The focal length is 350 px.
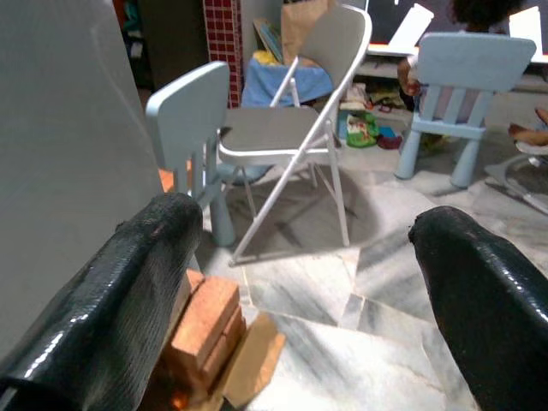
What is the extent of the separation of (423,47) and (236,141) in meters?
0.81

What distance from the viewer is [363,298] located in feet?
3.36

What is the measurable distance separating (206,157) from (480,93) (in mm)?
1059

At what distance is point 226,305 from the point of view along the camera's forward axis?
2.629ft

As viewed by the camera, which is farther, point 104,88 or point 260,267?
point 260,267

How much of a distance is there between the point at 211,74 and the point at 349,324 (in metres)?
0.76

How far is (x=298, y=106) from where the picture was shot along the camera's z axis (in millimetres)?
1241

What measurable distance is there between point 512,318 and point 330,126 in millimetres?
895

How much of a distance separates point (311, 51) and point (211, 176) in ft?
1.69

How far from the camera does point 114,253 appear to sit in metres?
0.07

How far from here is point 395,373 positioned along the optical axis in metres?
0.85

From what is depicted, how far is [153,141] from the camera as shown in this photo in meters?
0.71

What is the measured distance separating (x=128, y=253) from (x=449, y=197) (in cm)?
157.7

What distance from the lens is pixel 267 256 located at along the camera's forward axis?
1163 millimetres

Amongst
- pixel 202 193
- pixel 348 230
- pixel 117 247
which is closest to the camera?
pixel 117 247

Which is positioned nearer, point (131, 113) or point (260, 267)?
point (131, 113)

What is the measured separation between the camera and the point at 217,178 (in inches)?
41.91

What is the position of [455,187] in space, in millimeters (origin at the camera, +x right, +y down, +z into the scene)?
(807, -69, 1504)

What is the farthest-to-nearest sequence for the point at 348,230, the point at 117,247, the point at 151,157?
the point at 348,230 > the point at 151,157 > the point at 117,247

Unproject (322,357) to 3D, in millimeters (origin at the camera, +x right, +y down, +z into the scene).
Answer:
(128, 396, 880)

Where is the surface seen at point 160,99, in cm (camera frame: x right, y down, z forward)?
(-22.2, -20.5, 68.2)

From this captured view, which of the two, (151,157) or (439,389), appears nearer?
(151,157)

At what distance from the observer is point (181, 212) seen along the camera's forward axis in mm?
93
